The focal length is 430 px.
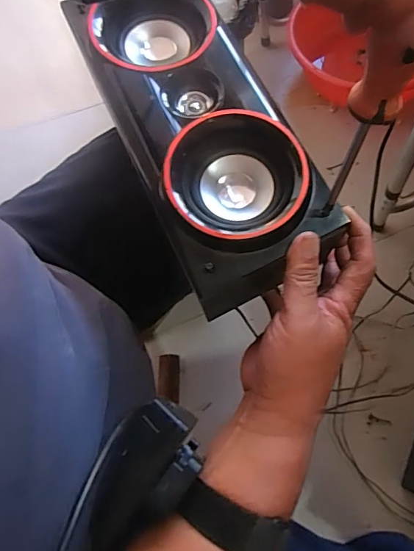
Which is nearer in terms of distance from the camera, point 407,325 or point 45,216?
point 45,216

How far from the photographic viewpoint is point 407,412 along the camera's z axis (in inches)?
28.22

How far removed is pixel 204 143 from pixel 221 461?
0.212 m

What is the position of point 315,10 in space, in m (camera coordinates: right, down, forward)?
(0.257, -0.633, 0.924)

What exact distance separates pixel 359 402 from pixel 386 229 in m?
0.335

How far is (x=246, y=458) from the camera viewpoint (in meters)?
0.281

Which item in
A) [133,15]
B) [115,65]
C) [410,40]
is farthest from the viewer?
[133,15]

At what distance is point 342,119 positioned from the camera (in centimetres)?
94.3

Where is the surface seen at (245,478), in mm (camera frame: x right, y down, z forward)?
(25, 116, 275)

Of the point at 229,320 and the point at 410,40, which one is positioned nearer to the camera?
the point at 410,40

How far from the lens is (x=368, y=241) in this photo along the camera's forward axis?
0.299m

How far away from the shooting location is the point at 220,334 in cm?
81.3

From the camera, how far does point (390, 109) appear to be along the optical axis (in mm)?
190

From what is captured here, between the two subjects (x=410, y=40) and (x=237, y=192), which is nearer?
(x=410, y=40)

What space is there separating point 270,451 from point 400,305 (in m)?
0.572

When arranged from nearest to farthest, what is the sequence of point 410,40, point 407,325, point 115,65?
point 410,40, point 115,65, point 407,325

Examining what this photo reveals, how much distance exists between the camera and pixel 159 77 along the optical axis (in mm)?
321

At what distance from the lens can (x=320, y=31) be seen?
39.40 inches

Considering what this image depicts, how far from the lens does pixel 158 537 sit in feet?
0.925

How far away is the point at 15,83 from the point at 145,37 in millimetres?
1104

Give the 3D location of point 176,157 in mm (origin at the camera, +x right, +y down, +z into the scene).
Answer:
(-21, -84, 302)

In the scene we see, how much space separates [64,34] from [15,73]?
184mm

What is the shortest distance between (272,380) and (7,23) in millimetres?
1503
